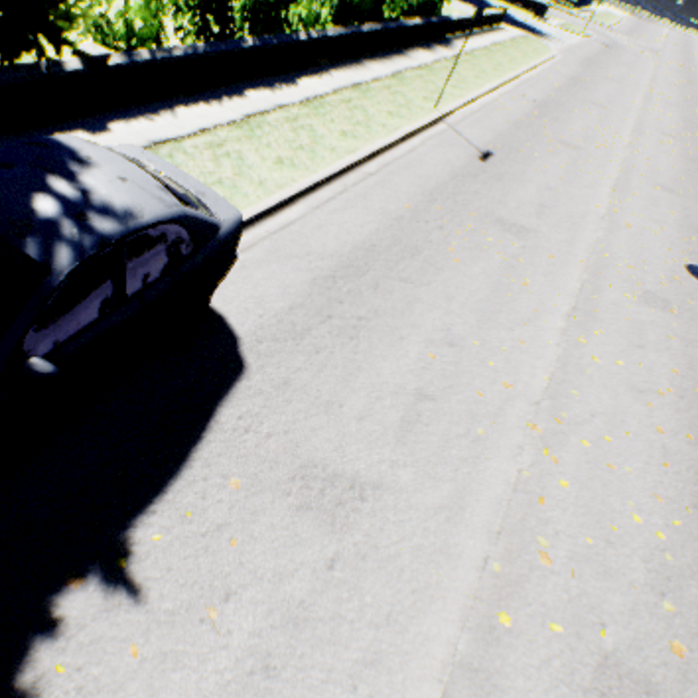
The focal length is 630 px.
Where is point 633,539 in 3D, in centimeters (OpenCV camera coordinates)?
(269, 183, 665)

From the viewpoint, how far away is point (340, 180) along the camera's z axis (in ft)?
36.3

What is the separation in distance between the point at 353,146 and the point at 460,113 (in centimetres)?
646

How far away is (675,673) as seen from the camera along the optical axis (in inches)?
219

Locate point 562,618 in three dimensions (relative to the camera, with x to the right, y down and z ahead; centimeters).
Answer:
(169, 219, 553)

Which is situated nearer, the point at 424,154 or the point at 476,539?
the point at 476,539

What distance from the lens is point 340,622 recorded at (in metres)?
4.65

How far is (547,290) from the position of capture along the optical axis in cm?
1046

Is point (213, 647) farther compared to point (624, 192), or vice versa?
point (624, 192)

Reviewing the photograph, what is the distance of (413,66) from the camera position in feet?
64.6

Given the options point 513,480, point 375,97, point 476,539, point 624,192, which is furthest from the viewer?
point 624,192

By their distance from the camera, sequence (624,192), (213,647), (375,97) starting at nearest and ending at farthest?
(213,647), (375,97), (624,192)

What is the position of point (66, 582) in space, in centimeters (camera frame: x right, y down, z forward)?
(-190, 157, 401)

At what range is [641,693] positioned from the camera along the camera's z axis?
17.3 feet

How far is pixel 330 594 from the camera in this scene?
4.79 meters

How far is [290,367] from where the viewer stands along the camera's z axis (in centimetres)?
664

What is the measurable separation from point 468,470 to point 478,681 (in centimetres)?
209

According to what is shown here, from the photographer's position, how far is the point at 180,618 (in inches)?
164

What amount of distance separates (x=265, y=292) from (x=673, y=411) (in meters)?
5.52

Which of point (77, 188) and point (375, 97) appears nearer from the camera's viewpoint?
point (77, 188)

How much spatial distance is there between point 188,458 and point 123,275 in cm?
164

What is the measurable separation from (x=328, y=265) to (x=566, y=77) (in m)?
24.0

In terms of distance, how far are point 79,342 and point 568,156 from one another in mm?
16084
